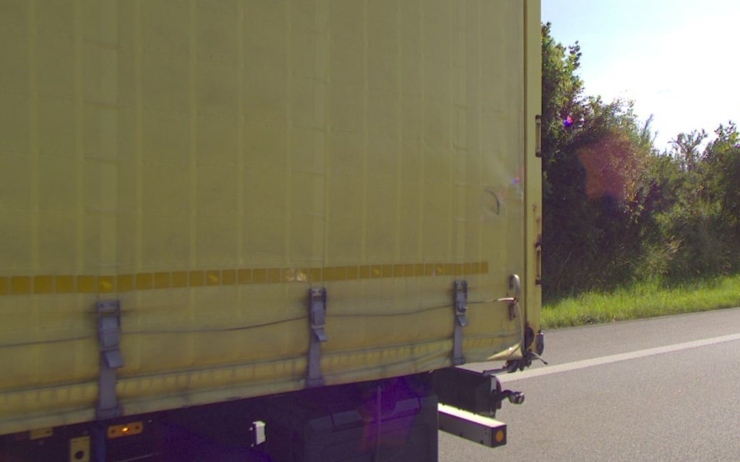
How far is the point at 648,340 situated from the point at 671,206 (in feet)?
40.2

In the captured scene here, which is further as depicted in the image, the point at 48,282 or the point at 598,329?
the point at 598,329

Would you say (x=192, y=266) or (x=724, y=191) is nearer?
(x=192, y=266)

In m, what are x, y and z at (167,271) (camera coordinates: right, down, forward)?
(-0.61, 0.12, 2.16)

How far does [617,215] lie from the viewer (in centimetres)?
1995

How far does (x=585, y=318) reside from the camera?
1227 cm

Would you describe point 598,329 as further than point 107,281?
Yes

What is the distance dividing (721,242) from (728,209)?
3.31 m

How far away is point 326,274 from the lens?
246 centimetres

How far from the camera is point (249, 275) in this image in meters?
2.31

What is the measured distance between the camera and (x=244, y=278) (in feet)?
7.60

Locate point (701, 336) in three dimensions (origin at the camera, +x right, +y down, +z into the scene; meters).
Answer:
(5.15, 1.58, 10.00)

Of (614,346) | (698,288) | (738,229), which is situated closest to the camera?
(614,346)

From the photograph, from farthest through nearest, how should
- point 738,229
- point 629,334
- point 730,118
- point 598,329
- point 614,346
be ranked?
point 730,118
point 738,229
point 598,329
point 629,334
point 614,346

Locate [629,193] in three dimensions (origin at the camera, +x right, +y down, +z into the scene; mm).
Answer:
(7073, -981, 17786)

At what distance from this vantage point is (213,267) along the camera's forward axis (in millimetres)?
2268

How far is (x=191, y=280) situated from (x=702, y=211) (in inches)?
982

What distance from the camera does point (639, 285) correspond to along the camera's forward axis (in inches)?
718

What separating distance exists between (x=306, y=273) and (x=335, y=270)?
11 cm

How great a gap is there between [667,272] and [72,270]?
2019 cm

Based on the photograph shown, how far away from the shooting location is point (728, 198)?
2497 cm

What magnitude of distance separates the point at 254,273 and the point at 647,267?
1894cm

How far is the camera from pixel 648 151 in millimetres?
19268
